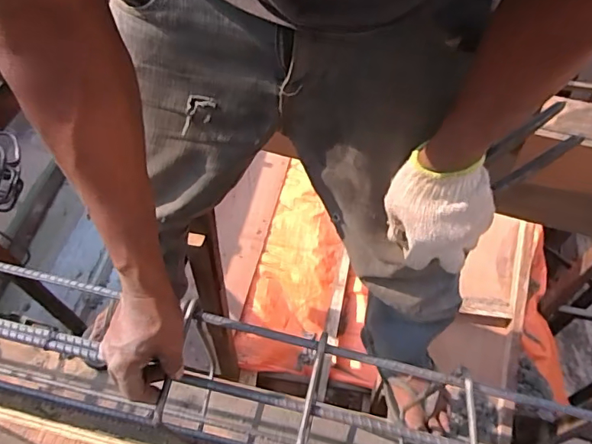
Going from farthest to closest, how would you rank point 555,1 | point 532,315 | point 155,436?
point 532,315 > point 155,436 > point 555,1

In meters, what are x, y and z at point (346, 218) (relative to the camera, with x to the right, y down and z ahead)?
(0.061, -0.004, 0.610)

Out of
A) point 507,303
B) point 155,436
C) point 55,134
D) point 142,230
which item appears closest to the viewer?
point 55,134

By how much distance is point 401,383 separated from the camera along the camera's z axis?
87.4cm

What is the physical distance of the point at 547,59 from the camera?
34.5cm

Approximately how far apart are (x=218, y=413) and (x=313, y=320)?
1.299 m

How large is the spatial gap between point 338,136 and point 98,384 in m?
0.688

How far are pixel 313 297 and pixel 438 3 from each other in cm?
185.0

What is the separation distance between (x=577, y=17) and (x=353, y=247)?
36.9 centimetres

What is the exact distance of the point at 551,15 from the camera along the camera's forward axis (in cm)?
32.4

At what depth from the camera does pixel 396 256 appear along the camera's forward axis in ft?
2.015

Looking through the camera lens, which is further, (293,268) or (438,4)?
(293,268)

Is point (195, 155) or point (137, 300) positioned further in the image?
point (195, 155)

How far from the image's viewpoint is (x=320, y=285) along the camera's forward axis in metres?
2.219

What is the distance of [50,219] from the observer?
2.296m

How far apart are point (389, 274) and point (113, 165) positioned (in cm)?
38.5

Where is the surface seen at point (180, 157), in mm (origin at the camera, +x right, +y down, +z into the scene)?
(-139, -77, 576)

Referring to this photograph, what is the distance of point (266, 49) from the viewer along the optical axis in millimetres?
472

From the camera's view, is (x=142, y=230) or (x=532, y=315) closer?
(x=142, y=230)

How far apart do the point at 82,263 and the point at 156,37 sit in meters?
2.013

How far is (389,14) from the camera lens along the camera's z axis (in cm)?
42.3

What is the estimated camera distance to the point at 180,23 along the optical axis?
1.531 feet

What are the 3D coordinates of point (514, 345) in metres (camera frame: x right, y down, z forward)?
(0.769, 0.442, 1.765)
